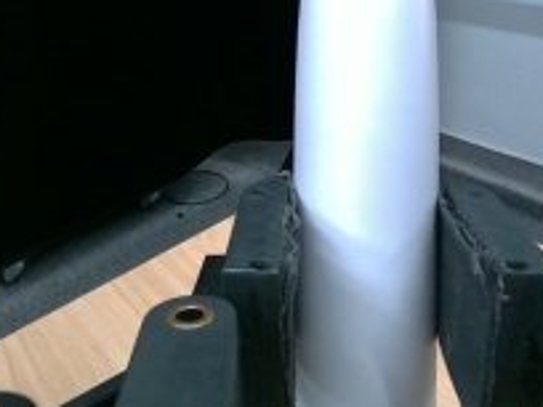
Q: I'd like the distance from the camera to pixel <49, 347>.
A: 0.42 metres.
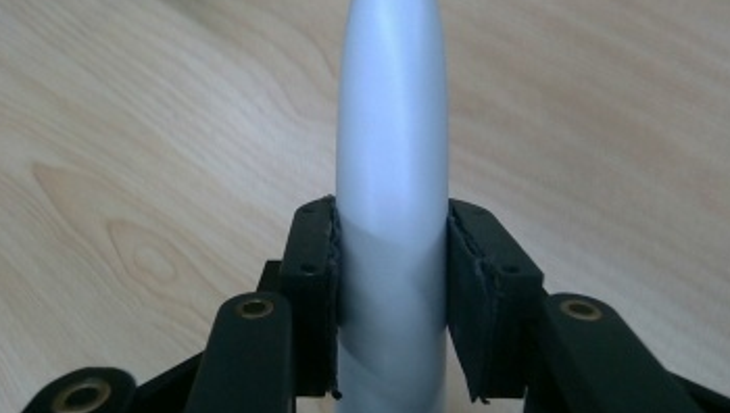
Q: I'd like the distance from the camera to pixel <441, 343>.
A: 0.09 metres.
